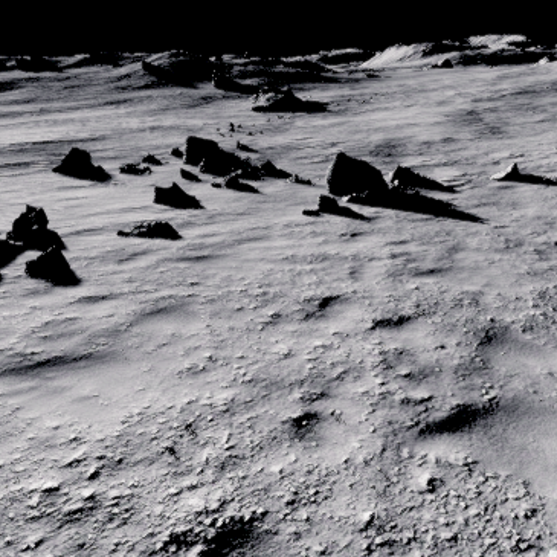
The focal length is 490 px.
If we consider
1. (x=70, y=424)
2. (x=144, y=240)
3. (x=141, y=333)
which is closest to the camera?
(x=70, y=424)

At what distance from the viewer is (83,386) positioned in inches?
189

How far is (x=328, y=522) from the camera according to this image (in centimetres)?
319

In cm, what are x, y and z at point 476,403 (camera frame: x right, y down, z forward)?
(180, 112, 448)

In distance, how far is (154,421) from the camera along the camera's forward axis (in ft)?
13.9

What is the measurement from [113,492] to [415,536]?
1.98 meters

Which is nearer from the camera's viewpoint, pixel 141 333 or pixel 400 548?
pixel 400 548

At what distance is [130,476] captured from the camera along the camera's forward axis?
3602 mm

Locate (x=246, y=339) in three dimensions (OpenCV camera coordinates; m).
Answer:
(-0.36, 0.68, 5.73)

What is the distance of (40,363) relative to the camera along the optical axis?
5250mm

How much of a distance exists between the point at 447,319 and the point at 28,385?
4750mm

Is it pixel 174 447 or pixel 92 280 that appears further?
pixel 92 280

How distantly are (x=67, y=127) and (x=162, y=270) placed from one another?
4078cm

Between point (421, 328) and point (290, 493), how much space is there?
3125mm

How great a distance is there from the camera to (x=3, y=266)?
872 centimetres

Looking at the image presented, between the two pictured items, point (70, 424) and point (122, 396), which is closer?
point (70, 424)

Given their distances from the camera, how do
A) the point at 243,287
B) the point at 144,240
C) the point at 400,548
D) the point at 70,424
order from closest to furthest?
the point at 400,548
the point at 70,424
the point at 243,287
the point at 144,240

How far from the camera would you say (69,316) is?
6.45 metres

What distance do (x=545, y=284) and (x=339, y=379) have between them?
4.45 m

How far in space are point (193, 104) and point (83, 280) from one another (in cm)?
6271

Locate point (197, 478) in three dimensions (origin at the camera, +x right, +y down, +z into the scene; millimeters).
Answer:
(-560, 1381, 3573)

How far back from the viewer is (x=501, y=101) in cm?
4377

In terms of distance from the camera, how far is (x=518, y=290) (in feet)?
23.5
